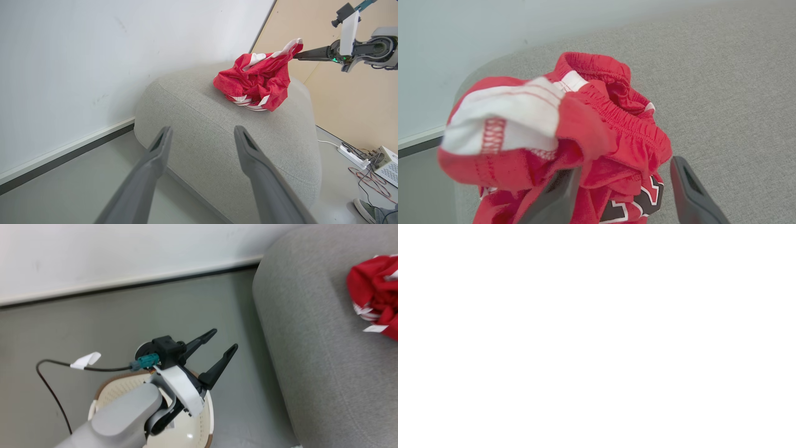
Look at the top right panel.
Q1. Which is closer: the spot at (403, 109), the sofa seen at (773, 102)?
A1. The sofa seen at (773, 102)

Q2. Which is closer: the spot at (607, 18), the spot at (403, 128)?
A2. The spot at (607, 18)

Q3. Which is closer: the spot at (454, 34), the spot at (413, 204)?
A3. The spot at (454, 34)

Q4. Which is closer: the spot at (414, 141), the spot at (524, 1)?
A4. The spot at (524, 1)

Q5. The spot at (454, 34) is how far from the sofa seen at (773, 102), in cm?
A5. 53.1 cm

